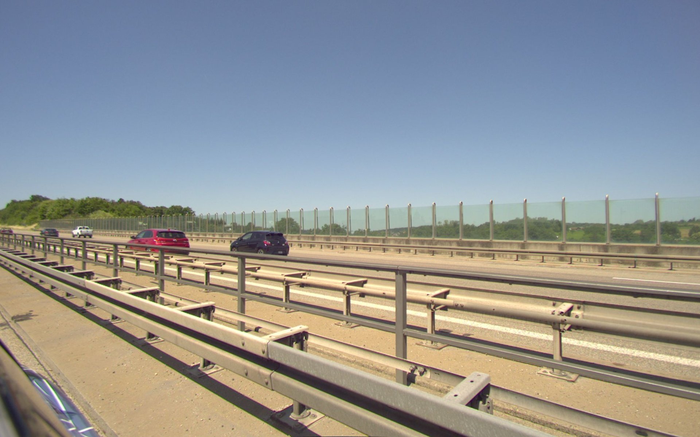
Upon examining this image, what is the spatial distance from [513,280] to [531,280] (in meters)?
0.56

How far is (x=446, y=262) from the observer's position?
2130 cm

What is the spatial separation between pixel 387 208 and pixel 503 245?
29.3 ft

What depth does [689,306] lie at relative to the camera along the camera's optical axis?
25.7 ft

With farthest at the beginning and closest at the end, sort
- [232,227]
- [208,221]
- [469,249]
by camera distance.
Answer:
[208,221] → [232,227] → [469,249]

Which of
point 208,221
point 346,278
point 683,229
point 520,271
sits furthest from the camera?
point 208,221

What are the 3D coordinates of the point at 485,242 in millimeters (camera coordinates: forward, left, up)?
(22927, -8893, -1552)

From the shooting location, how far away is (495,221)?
22697 millimetres

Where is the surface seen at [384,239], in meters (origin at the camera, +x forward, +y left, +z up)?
(28.10, -3.12, -1.67)

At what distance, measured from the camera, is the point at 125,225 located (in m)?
66.5

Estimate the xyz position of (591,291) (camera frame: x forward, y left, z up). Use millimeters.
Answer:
(10013, -6802, -1998)

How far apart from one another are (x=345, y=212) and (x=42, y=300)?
24.7 m

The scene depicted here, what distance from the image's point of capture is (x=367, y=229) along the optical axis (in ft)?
95.7

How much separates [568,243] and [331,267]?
13.5m

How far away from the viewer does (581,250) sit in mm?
19494

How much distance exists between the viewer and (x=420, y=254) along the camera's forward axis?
84.8 feet

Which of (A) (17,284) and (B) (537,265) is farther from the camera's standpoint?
(B) (537,265)

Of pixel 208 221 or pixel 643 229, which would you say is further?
pixel 208 221

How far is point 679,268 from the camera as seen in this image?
1692cm

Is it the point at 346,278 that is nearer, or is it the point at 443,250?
the point at 346,278

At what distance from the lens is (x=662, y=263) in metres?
17.4

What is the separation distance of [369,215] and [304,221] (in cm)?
796

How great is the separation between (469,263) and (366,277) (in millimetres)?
10981
